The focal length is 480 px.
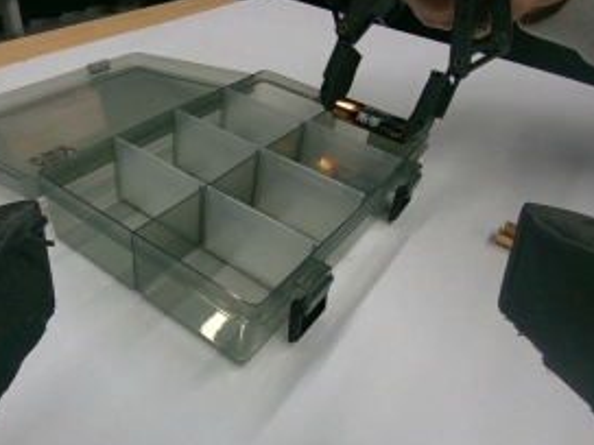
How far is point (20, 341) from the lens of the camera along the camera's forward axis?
7.4cm

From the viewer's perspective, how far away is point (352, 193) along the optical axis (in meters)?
0.25

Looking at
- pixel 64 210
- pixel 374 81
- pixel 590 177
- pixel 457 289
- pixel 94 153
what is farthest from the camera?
pixel 374 81

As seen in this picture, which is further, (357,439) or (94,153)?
(94,153)

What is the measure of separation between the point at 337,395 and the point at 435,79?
0.592 feet

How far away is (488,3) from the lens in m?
0.27

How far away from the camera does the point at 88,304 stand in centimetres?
21.0

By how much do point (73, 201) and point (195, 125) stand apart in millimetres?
97

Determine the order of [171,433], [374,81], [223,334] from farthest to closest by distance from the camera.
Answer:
[374,81] > [223,334] > [171,433]

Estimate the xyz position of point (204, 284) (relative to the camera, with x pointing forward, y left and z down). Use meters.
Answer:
(0.178, 0.036, 0.024)

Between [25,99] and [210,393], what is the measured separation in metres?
0.29

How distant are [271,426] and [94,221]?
0.371ft

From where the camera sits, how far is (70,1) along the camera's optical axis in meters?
2.28

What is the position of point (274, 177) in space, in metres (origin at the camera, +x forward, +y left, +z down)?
(0.265, 0.014, -0.025)

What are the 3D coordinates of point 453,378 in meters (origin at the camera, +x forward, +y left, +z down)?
(0.218, -0.069, 0.070)

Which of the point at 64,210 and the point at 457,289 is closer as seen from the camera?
the point at 64,210

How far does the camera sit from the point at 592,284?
0.234ft

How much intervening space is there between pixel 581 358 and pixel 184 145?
0.25m

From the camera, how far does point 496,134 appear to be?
1.429 ft

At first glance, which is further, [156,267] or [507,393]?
[507,393]

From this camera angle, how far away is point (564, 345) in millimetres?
77

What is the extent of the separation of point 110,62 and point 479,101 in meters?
0.35

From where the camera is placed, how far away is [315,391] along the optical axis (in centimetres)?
19.8
